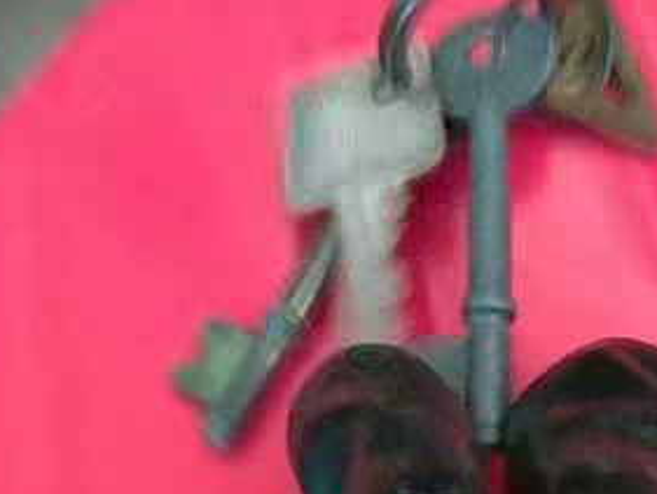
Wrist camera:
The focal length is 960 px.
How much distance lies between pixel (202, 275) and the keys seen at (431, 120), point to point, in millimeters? 38
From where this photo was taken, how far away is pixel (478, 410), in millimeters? 107
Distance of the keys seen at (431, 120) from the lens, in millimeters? 128
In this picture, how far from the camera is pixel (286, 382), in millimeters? 125
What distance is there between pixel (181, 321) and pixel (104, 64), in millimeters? 49
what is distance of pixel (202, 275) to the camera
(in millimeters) 136
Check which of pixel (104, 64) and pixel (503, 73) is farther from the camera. pixel (104, 64)
